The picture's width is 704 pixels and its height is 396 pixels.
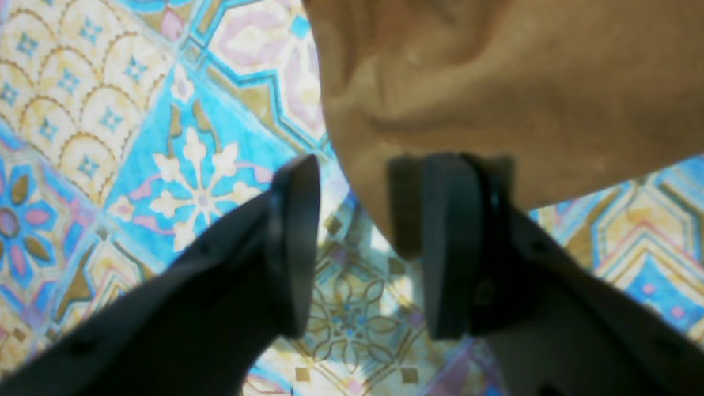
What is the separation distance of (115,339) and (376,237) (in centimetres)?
13.2

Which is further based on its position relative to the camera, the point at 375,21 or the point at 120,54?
the point at 120,54

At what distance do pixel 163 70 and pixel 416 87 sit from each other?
5.02 inches

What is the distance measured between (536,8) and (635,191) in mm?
76

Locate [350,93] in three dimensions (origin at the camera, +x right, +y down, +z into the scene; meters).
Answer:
(0.000, -0.036, 0.152)

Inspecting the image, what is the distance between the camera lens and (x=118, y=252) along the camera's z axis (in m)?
0.234

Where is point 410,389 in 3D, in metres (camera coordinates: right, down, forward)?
(0.027, 0.088, 0.193)

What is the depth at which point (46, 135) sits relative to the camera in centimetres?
23.7

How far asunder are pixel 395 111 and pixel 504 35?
45 millimetres

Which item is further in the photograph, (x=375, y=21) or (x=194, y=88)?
(x=194, y=88)

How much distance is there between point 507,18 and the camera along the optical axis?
5.67 inches

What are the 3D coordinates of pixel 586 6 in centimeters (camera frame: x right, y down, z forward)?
(7.6, -6.2, 13.4)

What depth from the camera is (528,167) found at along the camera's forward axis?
144 mm

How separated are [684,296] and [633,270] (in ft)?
0.067

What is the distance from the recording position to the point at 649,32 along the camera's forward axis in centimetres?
13.0

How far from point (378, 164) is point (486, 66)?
0.165 ft

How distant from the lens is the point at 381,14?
0.153 metres

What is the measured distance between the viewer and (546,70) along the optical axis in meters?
0.140

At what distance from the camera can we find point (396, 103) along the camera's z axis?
0.485 ft

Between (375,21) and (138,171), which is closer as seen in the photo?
(375,21)

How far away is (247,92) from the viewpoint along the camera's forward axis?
0.197 metres
